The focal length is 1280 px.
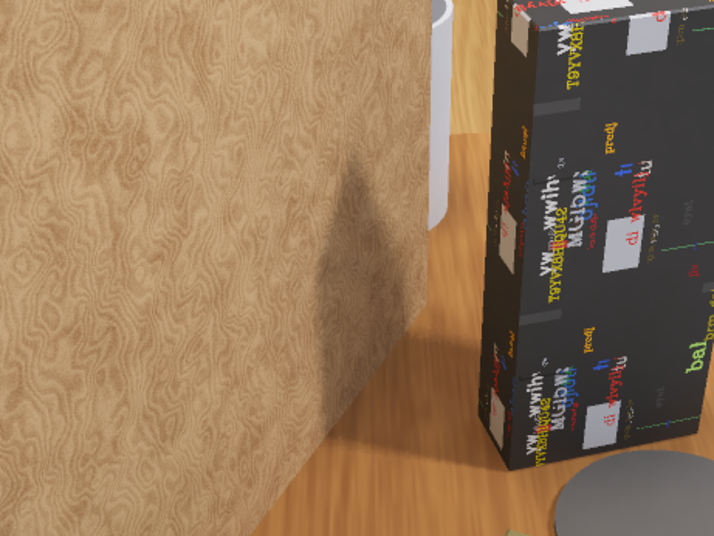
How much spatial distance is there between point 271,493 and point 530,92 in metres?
0.186

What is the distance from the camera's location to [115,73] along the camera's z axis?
34.0cm

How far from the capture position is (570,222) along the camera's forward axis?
0.457m

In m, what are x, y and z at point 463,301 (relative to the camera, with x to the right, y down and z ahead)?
(0.051, 0.016, 0.618)

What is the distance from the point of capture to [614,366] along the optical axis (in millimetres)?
500

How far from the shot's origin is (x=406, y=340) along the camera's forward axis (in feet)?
1.945

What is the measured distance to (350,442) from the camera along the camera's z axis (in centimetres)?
53.3

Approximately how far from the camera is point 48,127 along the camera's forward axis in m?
0.319

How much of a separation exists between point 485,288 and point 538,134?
0.092 metres

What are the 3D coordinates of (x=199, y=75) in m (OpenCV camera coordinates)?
(-0.047, -0.057, 0.379)

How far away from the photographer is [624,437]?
523mm

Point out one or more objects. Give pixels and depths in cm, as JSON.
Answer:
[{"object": "coaster", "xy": [676, 529], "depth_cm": 48.3}, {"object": "box", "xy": [612, 203], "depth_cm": 45.8}]

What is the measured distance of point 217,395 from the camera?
43.7cm
